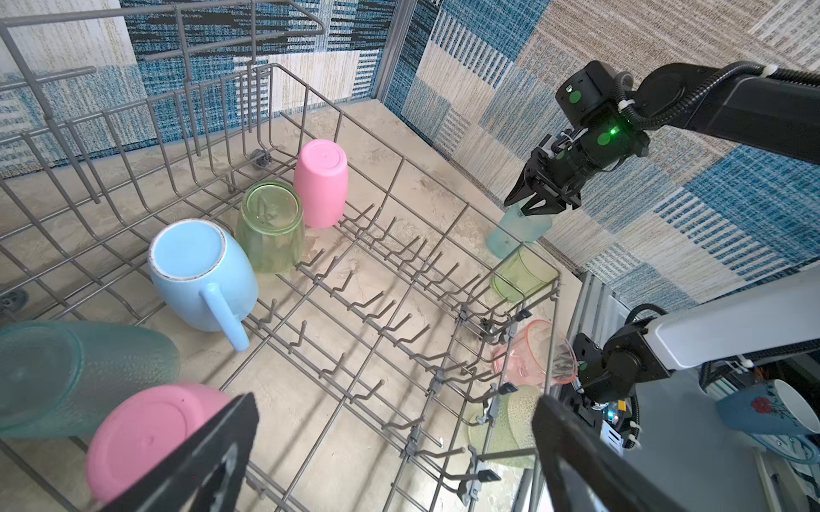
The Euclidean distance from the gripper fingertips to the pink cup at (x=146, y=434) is 0.179 meters.
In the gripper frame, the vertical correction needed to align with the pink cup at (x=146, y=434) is 0.086 meters down.
